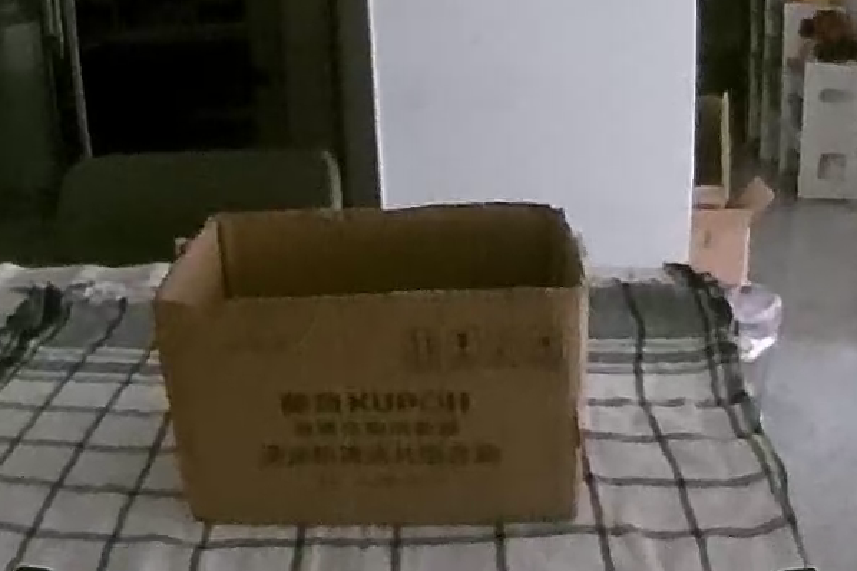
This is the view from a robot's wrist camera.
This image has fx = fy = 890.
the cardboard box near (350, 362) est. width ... 22 cm.
